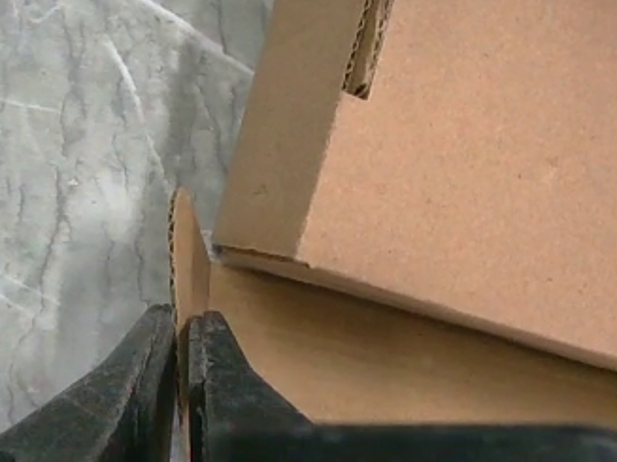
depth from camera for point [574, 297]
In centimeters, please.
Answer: About 15.5 cm.
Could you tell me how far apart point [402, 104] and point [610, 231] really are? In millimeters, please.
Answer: About 54 mm.
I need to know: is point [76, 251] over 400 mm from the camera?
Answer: No.
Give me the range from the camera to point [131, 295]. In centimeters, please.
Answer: About 17.0 cm.
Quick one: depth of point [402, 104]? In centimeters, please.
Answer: About 13.6 cm.
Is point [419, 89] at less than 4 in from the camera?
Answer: No.
